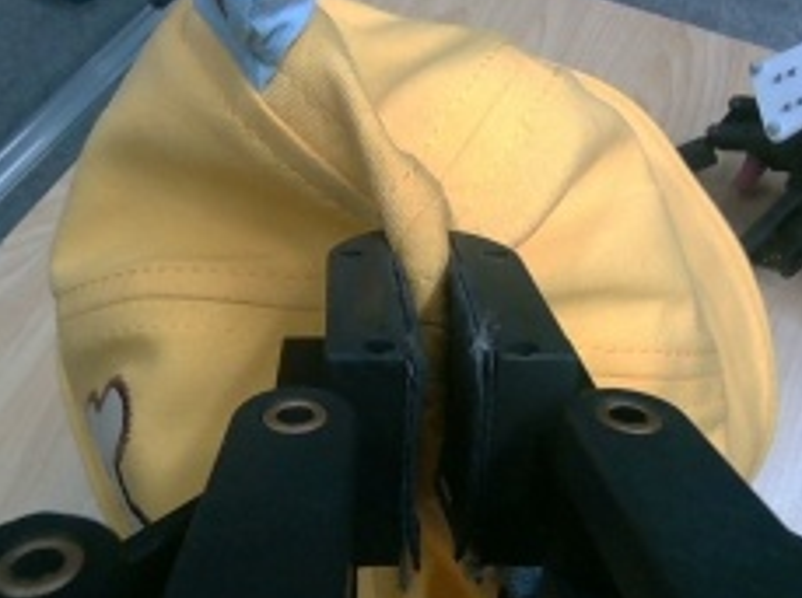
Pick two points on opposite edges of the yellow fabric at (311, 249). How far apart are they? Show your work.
Actual span ~ 14.4 cm
Opposite edges: (52, 273), (715, 213)
Span in pixels = sqrt((715 - 52)**2 + (273 - 213)**2) = 666 px
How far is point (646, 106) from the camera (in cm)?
57.1
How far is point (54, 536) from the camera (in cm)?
6.1
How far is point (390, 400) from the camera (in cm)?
8.2
